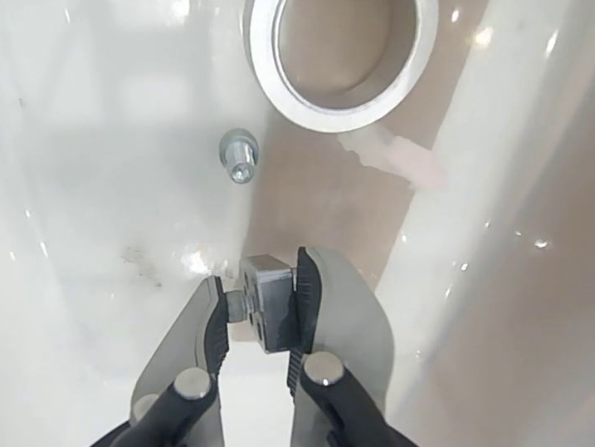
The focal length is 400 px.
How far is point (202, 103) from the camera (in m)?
0.119
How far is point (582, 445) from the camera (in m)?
0.127
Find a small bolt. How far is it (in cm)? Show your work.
Pixel: (237, 155)
Edges: (238, 128), (238, 184)
Apparent size = 184 - 128 = 56 px
Real size ≈ 1.7 cm
Depth = focal length · real size / apparent size = 400 · 1.7 / 56 = 12.1 cm
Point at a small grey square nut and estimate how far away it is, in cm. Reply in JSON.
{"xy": [267, 310], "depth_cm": 12.2}
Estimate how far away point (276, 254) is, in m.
0.159
